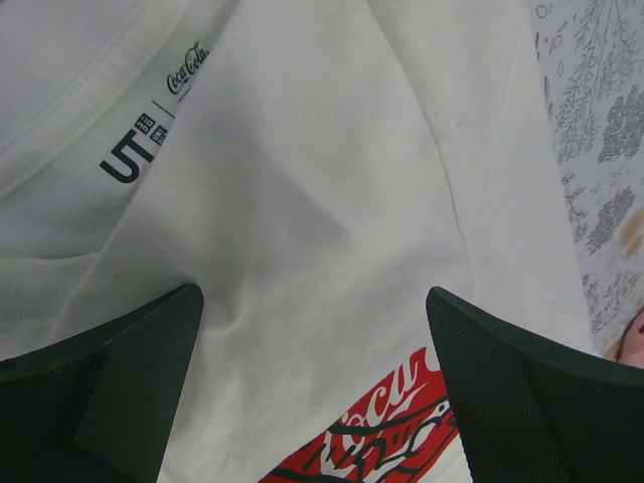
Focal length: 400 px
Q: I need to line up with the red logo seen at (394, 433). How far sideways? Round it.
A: right 6 centimetres
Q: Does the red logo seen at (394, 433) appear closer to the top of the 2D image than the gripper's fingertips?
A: no
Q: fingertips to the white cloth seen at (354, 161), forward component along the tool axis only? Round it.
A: 5 centimetres
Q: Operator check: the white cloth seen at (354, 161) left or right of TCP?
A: right
